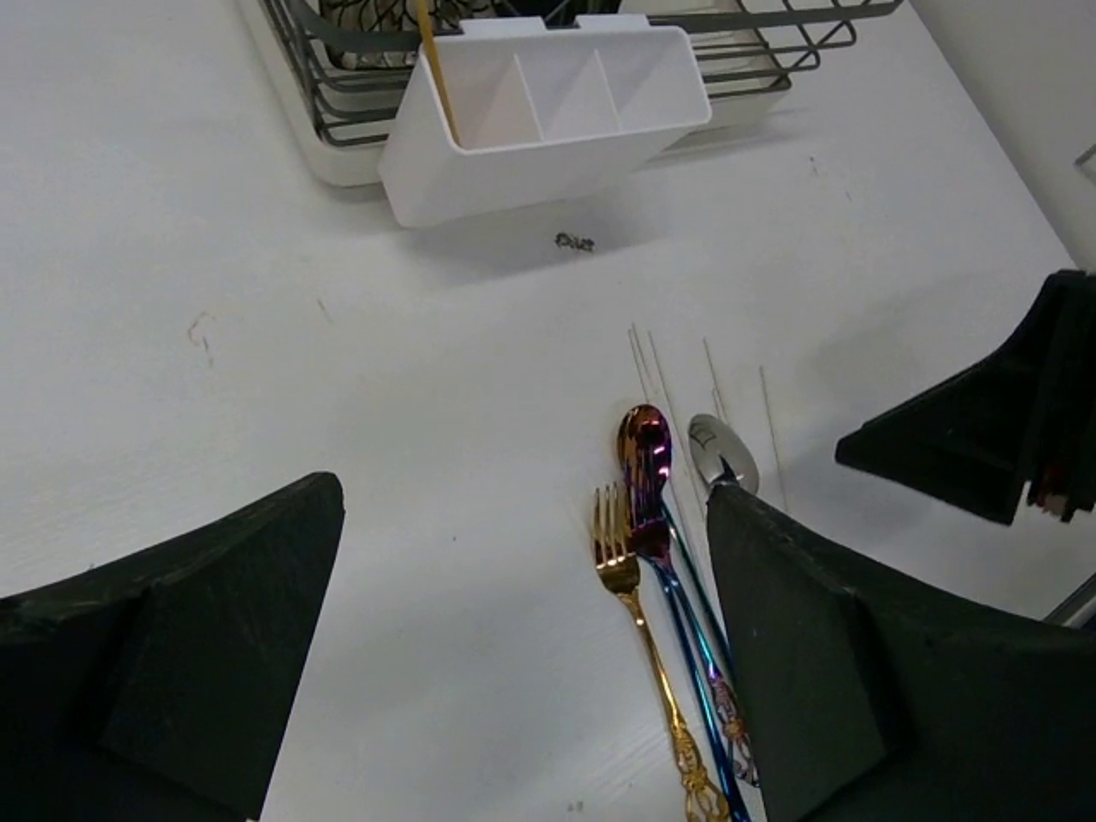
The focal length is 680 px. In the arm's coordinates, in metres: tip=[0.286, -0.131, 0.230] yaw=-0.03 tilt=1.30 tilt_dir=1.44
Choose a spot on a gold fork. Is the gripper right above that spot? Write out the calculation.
Gold fork: pixel (619, 565)
Going straight down, the gripper lands at: (381, 608)
Error right in the picture ≈ 0.132 m
Error up in the picture ≈ 0.030 m
Picture right, in the arm's axes = (cos(yaw), sin(yaw)) = (cos(-0.03), sin(-0.03)) = (1.000, -0.030)
Picture up, in the arm's axes = (-sin(yaw), cos(yaw)) = (0.030, 1.000)
Move = error right · picture right + error up · picture up = 0.132 · (1.000, -0.030) + 0.030 · (0.030, 1.000) = (0.133, 0.026) m
Goal = tip + move = (0.286, -0.131) + (0.133, 0.026) = (0.419, -0.105) m
Length of the move = √(0.133² + 0.026²) = 0.136 m
Lined up (within 0.02 m)? 0.136 ≥ 0.02, so no
